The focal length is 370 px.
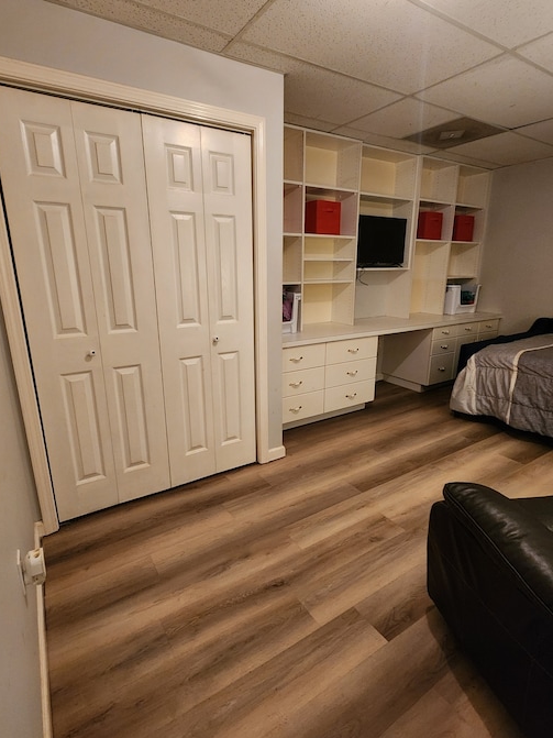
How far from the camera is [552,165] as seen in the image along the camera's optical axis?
12.6 ft

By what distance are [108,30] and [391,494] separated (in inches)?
108

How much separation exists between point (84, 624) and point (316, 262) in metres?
3.08

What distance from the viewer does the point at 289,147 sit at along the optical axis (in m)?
2.89

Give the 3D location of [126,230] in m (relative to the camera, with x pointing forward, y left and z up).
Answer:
(1.86, 0.75, 0.69)

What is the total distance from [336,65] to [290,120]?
0.85 m

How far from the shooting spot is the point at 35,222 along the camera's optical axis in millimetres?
1656

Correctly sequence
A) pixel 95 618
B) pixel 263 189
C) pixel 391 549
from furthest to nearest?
1. pixel 263 189
2. pixel 391 549
3. pixel 95 618

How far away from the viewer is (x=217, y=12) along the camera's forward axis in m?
1.59

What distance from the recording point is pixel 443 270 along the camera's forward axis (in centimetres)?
407

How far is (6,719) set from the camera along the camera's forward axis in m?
0.68

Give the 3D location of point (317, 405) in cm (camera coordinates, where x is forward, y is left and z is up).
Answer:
(307, -33, -30)

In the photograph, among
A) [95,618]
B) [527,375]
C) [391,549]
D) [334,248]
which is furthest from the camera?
[334,248]

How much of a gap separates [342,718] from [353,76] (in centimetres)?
293

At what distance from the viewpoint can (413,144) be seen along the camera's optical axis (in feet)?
11.0

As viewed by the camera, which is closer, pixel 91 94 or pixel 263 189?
pixel 91 94

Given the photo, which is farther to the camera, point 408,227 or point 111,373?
point 408,227

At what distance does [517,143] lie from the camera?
133 inches

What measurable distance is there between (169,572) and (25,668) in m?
0.78

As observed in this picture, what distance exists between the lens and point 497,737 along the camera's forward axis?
1.10m

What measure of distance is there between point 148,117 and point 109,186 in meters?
0.40

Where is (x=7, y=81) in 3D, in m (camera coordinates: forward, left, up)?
(1.51, 1.10, 1.17)

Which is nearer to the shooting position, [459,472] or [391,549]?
[391,549]
